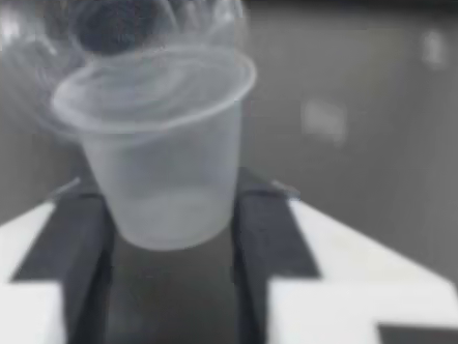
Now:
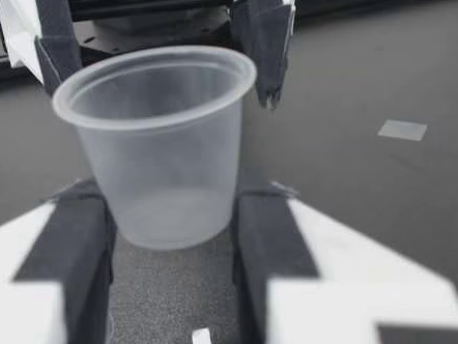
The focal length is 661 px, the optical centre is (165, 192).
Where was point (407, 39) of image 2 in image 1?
[342, 42]
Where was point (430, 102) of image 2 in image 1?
[357, 107]
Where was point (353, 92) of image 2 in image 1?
[284, 80]
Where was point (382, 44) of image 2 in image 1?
[318, 40]
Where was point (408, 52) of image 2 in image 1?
[342, 54]
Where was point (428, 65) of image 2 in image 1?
[359, 72]
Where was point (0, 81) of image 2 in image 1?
out of view
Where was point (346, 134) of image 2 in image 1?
[272, 119]
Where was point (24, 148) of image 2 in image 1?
out of view
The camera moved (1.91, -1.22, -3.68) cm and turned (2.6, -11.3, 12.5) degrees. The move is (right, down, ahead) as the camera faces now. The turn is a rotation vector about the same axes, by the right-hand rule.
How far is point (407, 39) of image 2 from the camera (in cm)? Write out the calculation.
In image 1: (342, 42)
Lens distortion: small
Corrected for the turn = (342, 42) rotated by (-2.6, 11.3, -12.5) degrees = (451, 12)
Shift in x = 451 - 407 = 44 px
Pixels from centre = 451 - 165 = 286 px
Depth = (focal length · move right - pixels from centre · move ahead) / shift = (661 · 1.91 - 286 · (-3.68)) / 44 = (1262.51 - (-1052.48)) / 44 = 2314.99 / 44 = 52.6 cm
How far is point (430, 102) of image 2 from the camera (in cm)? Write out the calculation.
In image 1: (357, 107)
Lens distortion: small
Corrected for the turn = (357, 107) rotated by (-2.6, 11.3, -12.5) degrees = (484, 75)
Shift in x = 484 - 430 = 54 px
Pixels from centre = 484 - 165 = 319 px
Depth = (focal length · move right - pixels from centre · move ahead) / shift = (661 · 1.91 - 319 · (-3.68)) / 54 = (1262.51 - (-1173.92)) / 54 = 2436.43 / 54 = 45.1 cm
